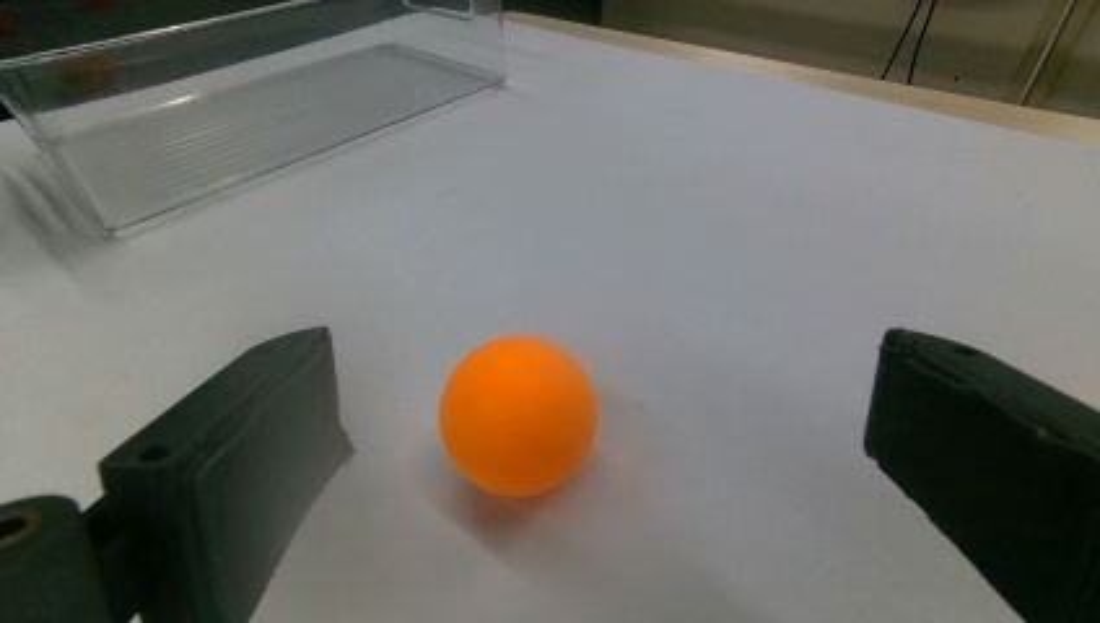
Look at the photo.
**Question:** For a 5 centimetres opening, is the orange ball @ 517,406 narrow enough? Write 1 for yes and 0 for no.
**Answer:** 1

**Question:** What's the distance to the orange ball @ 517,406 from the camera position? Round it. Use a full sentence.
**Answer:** The depth of the orange ball @ 517,406 is 13 centimetres.

